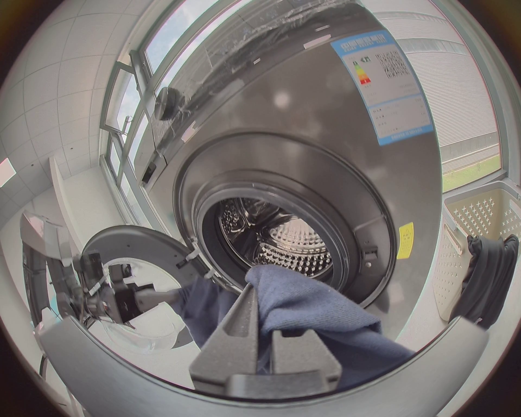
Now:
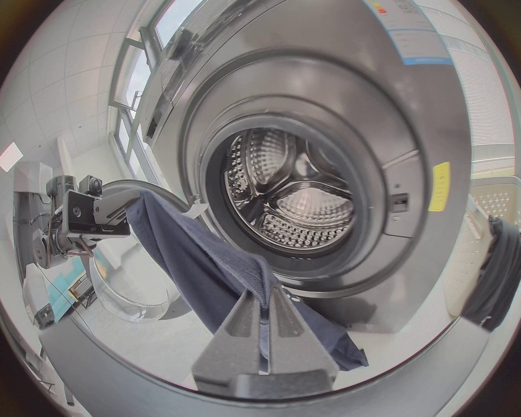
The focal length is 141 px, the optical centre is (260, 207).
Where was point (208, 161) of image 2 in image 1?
[204, 215]
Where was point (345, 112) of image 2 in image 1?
[319, 188]
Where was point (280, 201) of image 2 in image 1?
[272, 230]
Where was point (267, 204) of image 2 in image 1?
[259, 234]
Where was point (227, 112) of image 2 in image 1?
[217, 178]
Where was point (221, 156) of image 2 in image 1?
[215, 207]
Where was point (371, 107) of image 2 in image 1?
[343, 185]
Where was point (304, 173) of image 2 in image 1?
hidden
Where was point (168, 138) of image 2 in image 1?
[164, 189]
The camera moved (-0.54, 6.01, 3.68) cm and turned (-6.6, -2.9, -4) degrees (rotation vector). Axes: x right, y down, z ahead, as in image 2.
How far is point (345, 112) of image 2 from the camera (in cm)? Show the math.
In image 1: (319, 188)
Lens distortion: too large to triangulate
Depth ≈ 10.9 cm
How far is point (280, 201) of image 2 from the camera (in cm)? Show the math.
In image 1: (272, 230)
Lens distortion: small
Without the rotation = (272, 230) rotated by (6.6, 2.9, 4) degrees = (278, 215)
Disparity in y = 215 − 201 = 14 px
Pixels from centre = 215 − 207 = 8 px
Depth = (focal length × move down − pixels from centre × move ahead) ÷ disparity = (141 × 6.01 − 8 × 3.68) ÷ 14 = (847.41 − 29.44) ÷ 14 = 817.97 ÷ 14 = 58.4 cm
